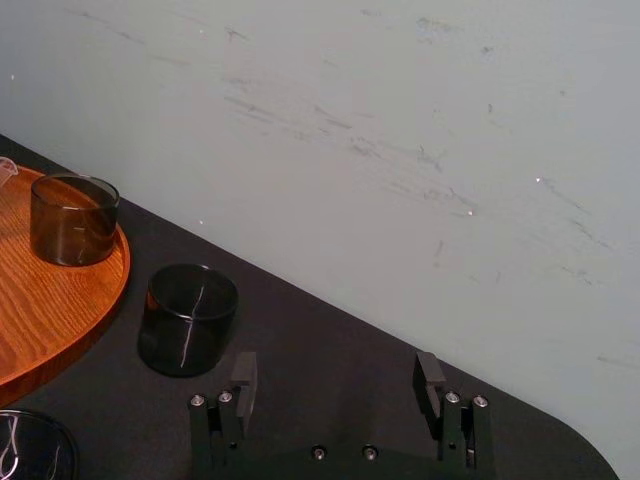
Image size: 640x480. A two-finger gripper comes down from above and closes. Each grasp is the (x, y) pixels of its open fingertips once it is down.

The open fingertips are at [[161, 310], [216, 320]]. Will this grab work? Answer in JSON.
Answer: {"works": false, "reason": "too_narrow"}

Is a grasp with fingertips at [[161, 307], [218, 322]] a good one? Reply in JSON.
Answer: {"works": false, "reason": "too_narrow"}

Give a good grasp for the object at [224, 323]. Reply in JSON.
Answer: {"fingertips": [[130, 304], [244, 326]]}

